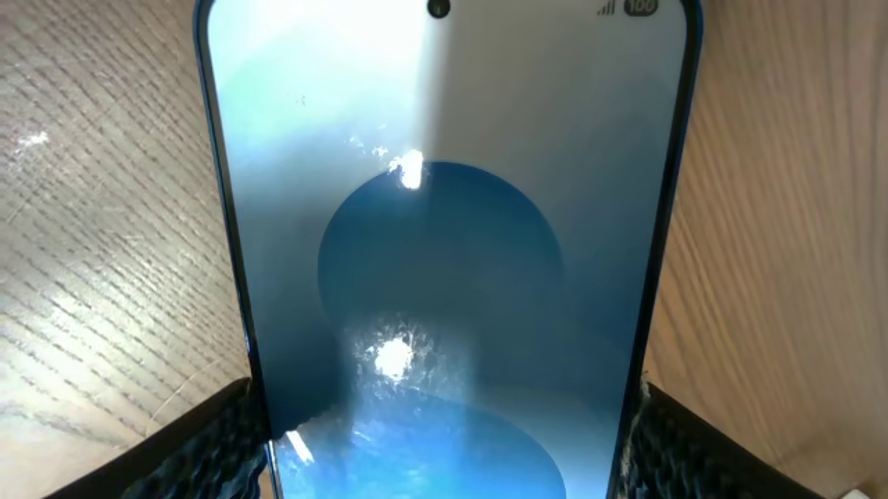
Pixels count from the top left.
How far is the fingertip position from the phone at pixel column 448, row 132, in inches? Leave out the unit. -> 2.3
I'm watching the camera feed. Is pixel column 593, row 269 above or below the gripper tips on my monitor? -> above
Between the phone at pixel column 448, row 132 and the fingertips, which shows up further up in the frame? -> the phone at pixel column 448, row 132
